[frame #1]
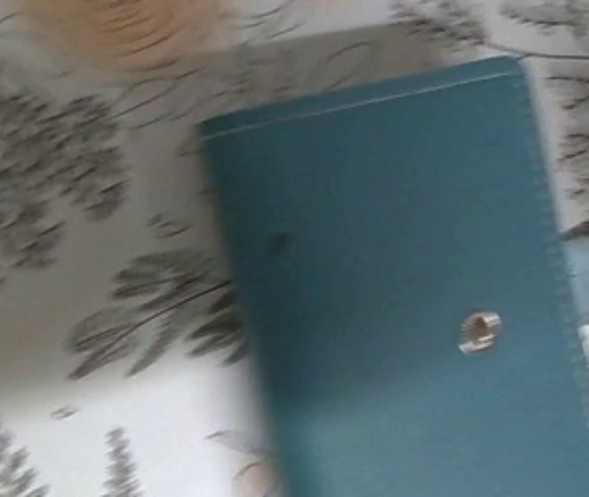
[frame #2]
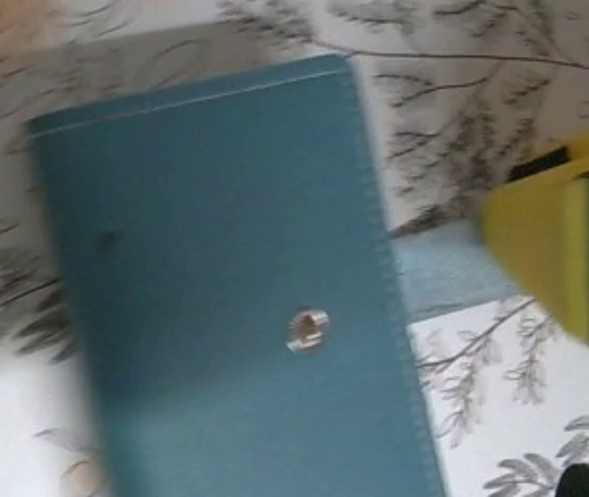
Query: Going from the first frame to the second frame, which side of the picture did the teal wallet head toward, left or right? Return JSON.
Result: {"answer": "left"}
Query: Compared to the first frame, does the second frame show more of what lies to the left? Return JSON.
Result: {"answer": "no"}
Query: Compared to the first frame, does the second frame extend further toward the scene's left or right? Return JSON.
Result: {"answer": "right"}
